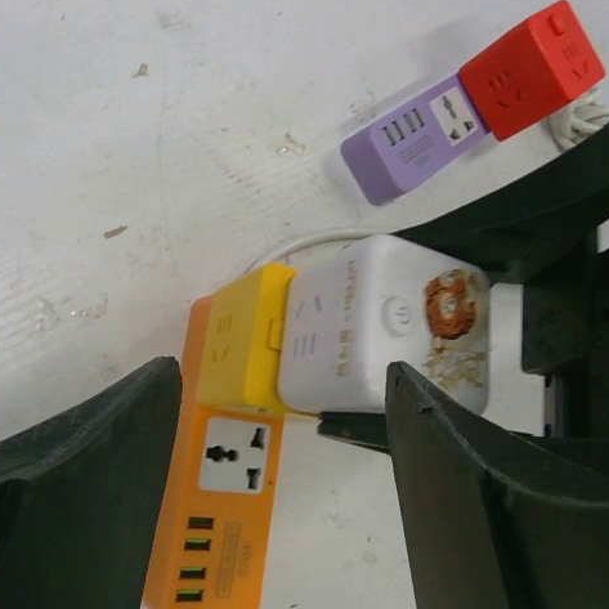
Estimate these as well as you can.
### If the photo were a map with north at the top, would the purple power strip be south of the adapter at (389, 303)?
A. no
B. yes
A. no

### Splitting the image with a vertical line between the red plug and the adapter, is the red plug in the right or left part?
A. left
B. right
B. right

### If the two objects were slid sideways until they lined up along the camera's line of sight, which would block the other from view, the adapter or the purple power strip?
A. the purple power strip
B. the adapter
B. the adapter

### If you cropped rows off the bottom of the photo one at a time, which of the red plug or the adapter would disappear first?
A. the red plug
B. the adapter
B. the adapter

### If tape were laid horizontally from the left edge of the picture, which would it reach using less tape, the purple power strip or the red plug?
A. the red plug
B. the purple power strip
B. the purple power strip

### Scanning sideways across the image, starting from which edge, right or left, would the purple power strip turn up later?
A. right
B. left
B. left

